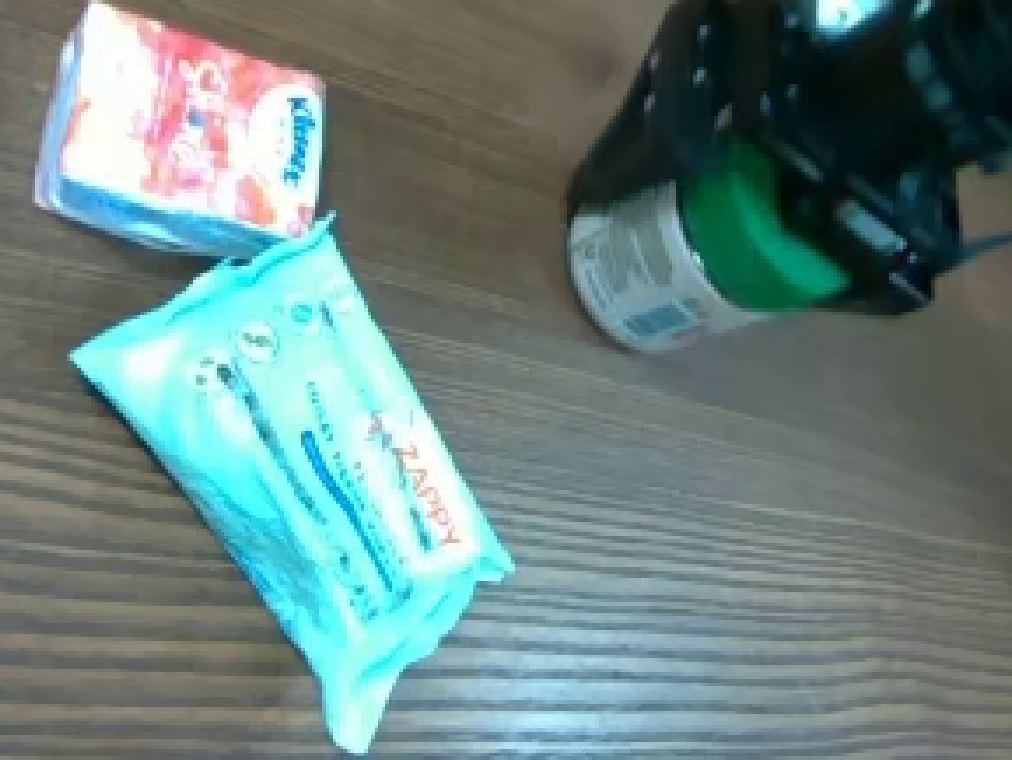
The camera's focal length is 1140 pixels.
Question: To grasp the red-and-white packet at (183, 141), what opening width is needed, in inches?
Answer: About 2.8in

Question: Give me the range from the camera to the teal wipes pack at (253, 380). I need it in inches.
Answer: About 11.5in

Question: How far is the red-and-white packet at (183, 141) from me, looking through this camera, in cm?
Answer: About 30.4cm

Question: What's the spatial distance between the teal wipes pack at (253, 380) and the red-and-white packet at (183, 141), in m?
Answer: About 0.067m

